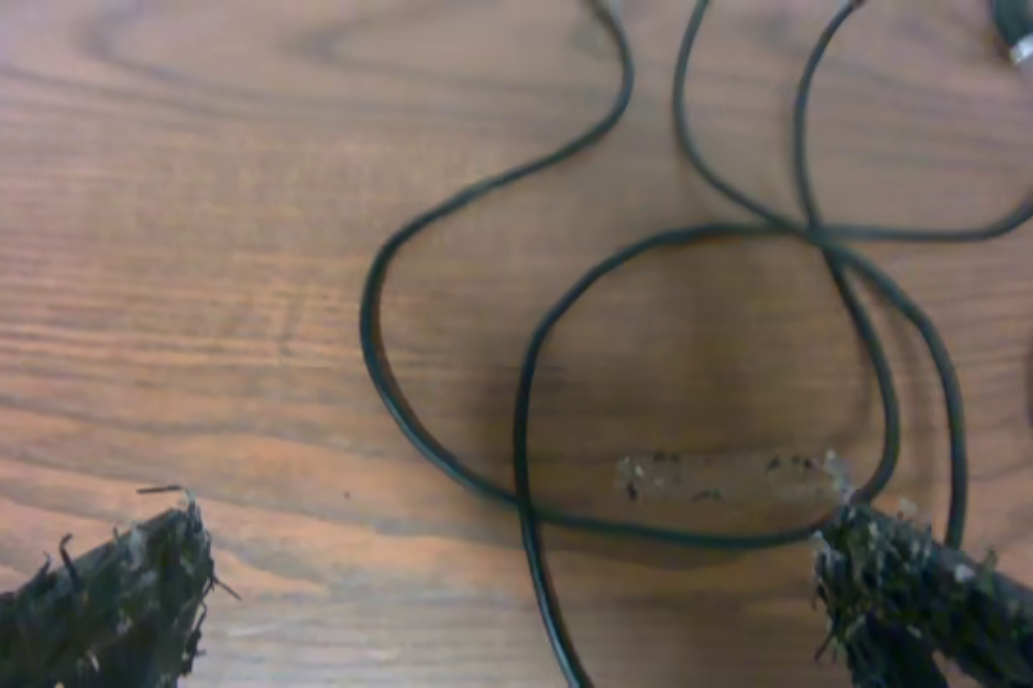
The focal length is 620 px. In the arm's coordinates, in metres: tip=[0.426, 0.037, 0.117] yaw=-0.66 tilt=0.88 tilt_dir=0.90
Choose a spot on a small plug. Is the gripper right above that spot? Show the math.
Small plug: at (1011, 31)
Spot straight below the gripper: (492, 609)
Offset right in the image: about 0.255 m
Offset up in the image: about 0.262 m
Image right, in the arm's axes = (cos(yaw), sin(yaw)) = (cos(-0.66), sin(-0.66)) = (0.790, -0.613)
Image up, in the arm's axes = (-sin(yaw), cos(yaw)) = (0.613, 0.790)
Move = offset right * image right + offset up * image up = 0.255 * (0.790, -0.613) + 0.262 * (0.613, 0.790) = (0.362, 0.051) m
New position = tip + move = (0.426, 0.037) + (0.362, 0.051) = (0.788, 0.088) m
Distance to move = sqrt(0.362^2 + 0.051^2) = 0.366 m
Lined up (within 0.02 m)? 0.366 >= 0.02, so no
